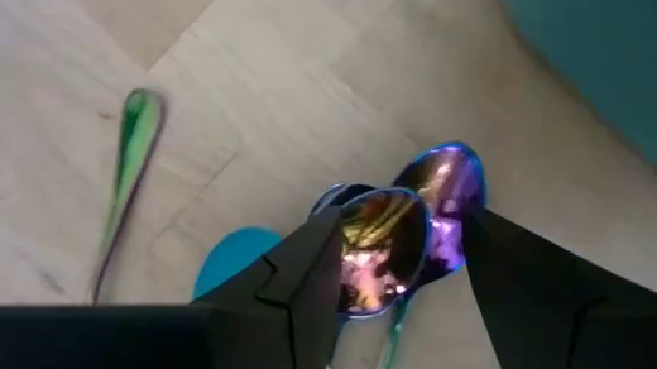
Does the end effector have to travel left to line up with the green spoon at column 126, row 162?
Yes.
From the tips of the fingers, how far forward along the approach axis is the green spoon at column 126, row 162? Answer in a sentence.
The green spoon at column 126, row 162 lies ahead of the gripper tips, along the gripper axis, by 4.3 centimetres.
